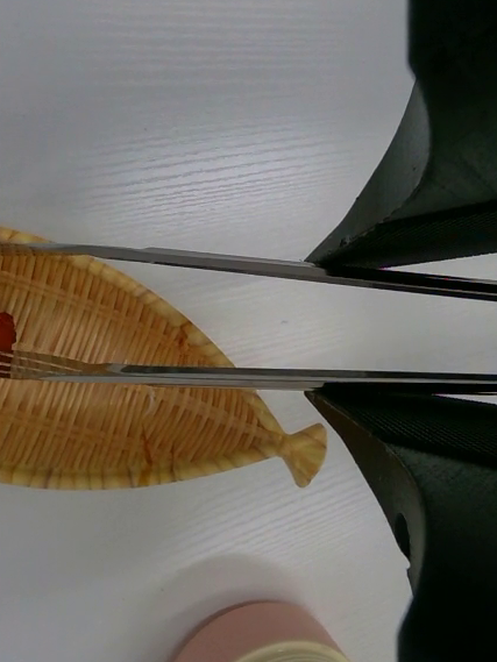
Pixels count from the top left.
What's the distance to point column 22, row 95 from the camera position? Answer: 21.4 cm.
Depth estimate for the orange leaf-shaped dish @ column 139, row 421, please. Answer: 23.3 cm or so.
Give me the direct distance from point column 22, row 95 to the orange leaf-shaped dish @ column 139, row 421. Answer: 16.9 cm or so.
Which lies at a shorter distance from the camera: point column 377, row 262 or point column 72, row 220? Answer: Point column 377, row 262, by the look of it.
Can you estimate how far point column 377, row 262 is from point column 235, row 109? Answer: Roughly 17.1 cm.
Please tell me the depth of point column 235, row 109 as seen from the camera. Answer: About 24.7 cm.
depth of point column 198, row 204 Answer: Roughly 24.5 cm from the viewpoint.
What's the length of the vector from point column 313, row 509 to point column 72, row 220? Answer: About 21.8 cm.
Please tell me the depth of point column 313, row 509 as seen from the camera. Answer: 28.6 cm.
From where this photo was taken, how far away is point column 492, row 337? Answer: It's about 32.0 cm away.
